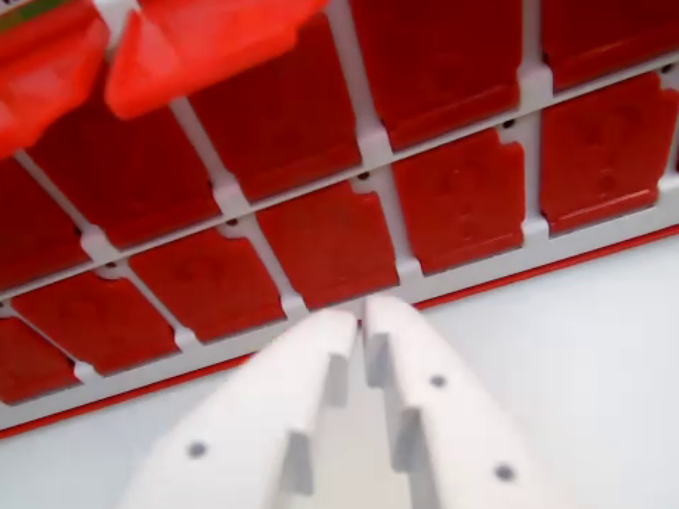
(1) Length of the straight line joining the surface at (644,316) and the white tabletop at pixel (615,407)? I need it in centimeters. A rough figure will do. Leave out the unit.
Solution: 3
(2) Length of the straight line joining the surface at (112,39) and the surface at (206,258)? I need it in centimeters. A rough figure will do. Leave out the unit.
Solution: 5
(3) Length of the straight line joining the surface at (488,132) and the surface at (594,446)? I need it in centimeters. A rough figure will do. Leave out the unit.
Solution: 10
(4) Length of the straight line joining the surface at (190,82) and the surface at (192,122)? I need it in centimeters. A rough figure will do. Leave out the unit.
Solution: 4
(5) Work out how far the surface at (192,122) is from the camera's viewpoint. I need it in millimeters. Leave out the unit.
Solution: 89
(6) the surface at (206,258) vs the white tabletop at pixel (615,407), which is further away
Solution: white tabletop at pixel (615,407)
